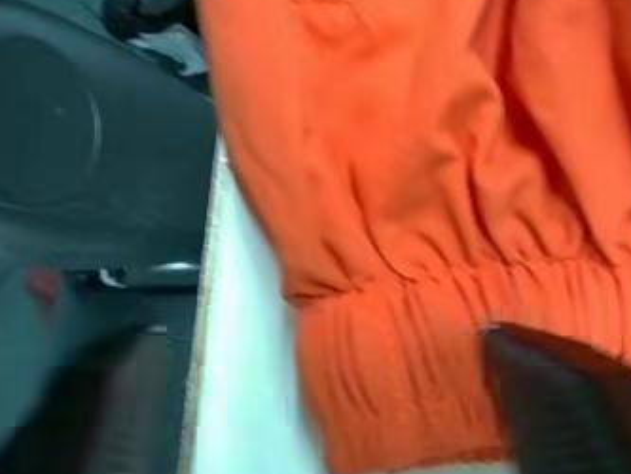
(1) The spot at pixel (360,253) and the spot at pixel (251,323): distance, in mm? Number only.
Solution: 20
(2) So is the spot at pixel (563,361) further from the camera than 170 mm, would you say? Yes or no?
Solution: No
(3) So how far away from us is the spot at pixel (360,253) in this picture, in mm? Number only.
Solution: 111
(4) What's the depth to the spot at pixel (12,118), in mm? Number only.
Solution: 235
